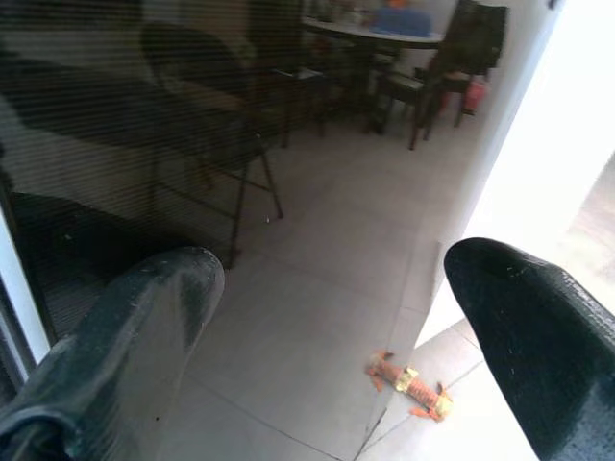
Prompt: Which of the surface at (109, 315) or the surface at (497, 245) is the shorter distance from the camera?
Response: The surface at (109, 315).

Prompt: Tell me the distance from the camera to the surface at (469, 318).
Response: Around 3.5 inches.

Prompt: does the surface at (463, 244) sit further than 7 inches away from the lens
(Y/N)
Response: N.

